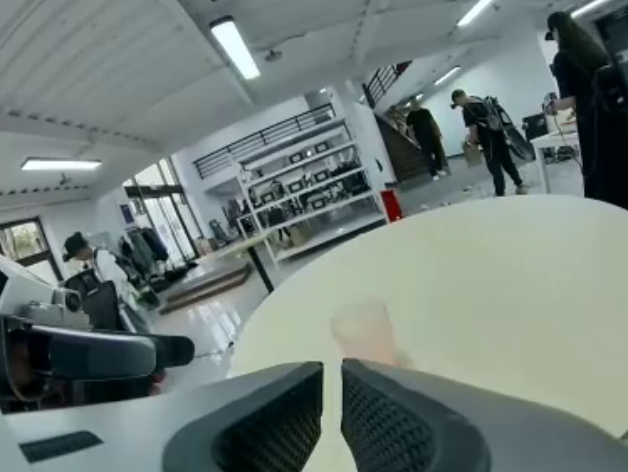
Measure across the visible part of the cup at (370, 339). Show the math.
True span ≈ 6.9 cm
Edge pixels: (343, 352), (394, 329)
Apparent span = sqrt((394 - 343)^2 + (352 - 329)^2) = 56 px
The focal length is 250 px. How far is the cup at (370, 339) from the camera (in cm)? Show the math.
Depth = focal length * true span / apparent span = 250 * 6.9 / 56 = 30.8 cm
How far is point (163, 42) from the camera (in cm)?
183.4
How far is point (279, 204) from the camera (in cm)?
409.2
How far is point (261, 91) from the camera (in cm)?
399.5
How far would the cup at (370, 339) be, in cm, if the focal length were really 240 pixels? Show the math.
Depth = focal length * true span / apparent span = 240 * 6.9 / 56 = 29.6 cm
